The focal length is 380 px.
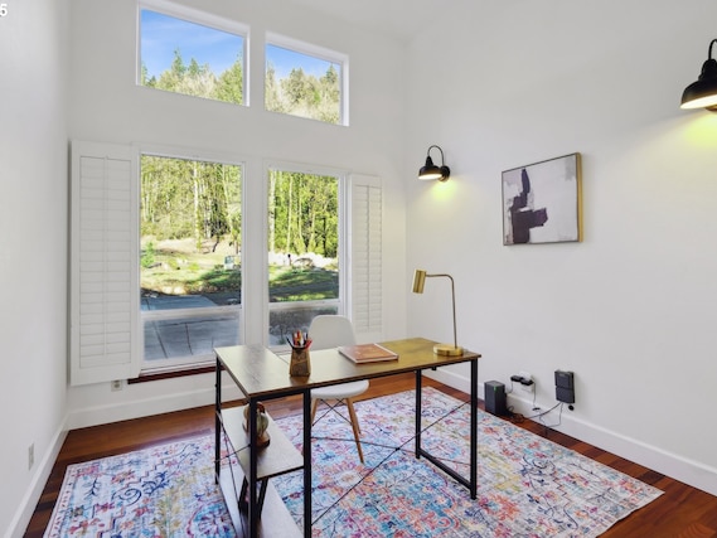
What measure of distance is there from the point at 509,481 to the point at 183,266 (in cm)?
296

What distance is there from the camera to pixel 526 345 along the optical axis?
122 inches

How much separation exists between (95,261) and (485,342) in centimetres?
330

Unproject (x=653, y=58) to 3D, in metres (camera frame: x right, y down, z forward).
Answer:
(1.78, -1.28, 2.32)

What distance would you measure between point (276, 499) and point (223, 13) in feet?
12.7

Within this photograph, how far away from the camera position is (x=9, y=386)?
1.65m

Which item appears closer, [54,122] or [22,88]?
[22,88]

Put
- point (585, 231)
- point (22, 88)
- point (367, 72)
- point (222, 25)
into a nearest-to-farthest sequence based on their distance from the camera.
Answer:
point (22, 88)
point (585, 231)
point (222, 25)
point (367, 72)

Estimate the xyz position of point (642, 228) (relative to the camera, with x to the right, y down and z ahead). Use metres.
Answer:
(1.76, -0.25, 2.39)

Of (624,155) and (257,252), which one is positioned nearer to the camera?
(624,155)

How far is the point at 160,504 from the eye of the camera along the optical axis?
1973mm

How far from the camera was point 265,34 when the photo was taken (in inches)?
141

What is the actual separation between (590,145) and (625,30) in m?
0.70

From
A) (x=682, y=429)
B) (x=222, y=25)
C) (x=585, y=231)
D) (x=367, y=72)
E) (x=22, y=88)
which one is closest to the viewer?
(x=22, y=88)

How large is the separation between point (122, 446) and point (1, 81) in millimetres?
2256

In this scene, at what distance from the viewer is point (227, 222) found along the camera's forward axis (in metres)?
3.50

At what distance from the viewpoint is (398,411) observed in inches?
125

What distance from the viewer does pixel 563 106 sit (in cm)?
280

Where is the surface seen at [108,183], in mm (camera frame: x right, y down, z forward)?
(-1936, -665, 2903)

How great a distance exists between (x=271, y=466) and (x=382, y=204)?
3201mm

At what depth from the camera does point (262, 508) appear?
1.88m

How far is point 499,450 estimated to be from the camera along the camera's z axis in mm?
2545

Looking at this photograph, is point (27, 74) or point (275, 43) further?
point (275, 43)
